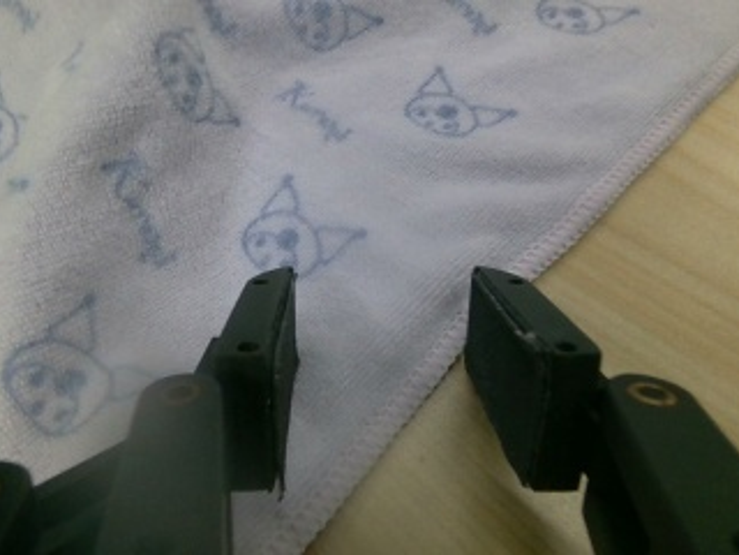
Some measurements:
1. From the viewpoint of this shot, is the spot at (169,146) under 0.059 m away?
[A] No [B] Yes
[A]
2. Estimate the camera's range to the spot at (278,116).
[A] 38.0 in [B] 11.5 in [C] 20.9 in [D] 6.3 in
[D]
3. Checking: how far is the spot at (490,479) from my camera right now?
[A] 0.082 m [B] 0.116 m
[B]
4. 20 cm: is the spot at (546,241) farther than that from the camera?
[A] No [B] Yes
[A]
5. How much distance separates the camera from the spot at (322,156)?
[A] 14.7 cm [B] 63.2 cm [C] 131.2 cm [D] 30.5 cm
[A]
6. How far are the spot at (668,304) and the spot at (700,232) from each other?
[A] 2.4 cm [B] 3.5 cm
[A]
